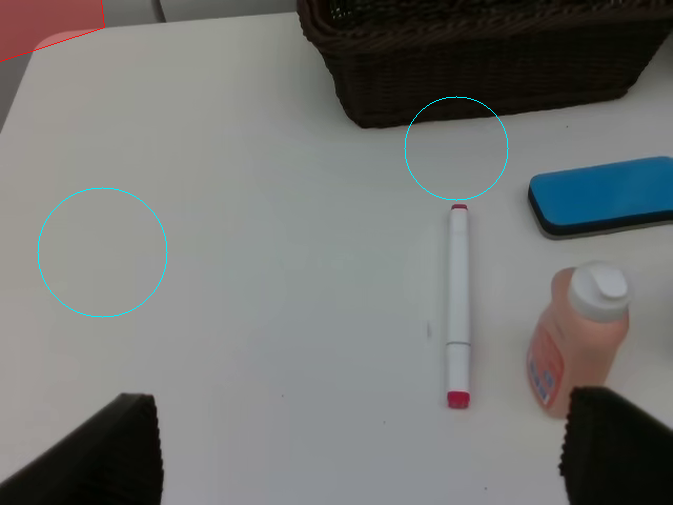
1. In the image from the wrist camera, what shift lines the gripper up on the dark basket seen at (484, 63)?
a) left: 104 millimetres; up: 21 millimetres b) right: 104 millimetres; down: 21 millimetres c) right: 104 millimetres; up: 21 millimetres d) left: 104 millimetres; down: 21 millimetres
c)
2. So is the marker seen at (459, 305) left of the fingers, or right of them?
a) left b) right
b)
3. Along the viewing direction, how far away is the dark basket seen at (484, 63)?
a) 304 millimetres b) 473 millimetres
b)
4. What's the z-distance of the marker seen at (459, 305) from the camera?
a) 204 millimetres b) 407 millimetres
b)
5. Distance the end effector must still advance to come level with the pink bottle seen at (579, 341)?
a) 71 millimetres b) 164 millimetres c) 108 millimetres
b)
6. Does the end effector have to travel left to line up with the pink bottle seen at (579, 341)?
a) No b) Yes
a)
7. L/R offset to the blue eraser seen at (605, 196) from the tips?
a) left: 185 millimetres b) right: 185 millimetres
b)
